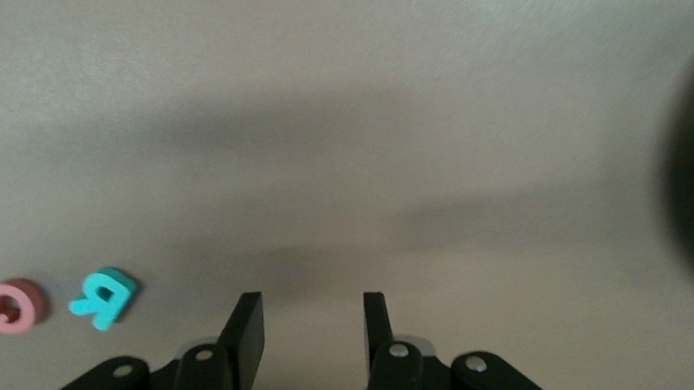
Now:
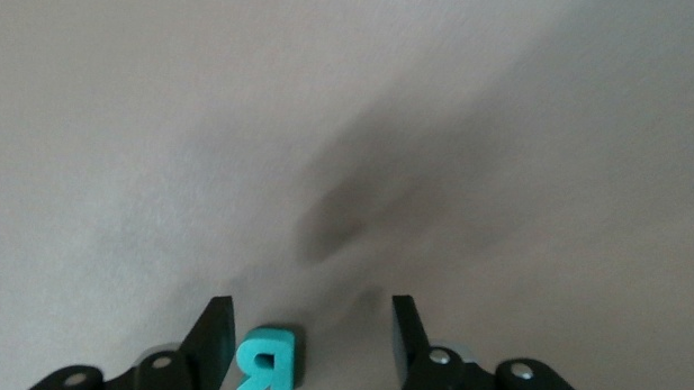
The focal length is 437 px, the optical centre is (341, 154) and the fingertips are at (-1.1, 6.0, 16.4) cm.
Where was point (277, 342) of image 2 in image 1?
[120, 285]
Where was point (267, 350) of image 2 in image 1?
[109, 286]
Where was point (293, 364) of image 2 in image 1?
[124, 306]
